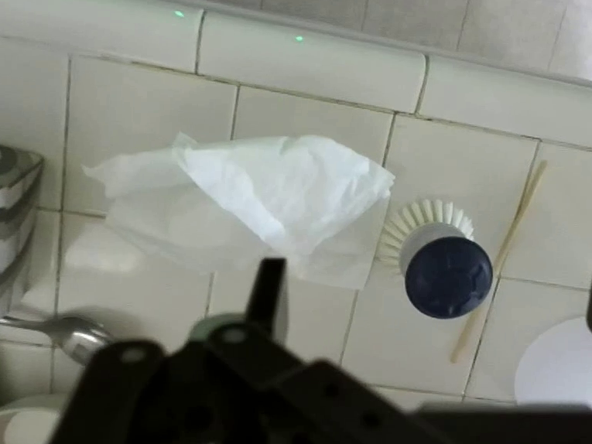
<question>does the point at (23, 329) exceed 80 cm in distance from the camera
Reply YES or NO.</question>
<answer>NO</answer>
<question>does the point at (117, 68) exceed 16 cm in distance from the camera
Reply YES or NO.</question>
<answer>YES</answer>
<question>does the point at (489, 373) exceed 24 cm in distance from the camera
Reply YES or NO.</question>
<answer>YES</answer>
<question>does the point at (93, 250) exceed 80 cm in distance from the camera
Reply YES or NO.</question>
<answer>NO</answer>
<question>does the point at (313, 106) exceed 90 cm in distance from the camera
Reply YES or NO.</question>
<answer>NO</answer>
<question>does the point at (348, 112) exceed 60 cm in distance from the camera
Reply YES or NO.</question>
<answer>NO</answer>
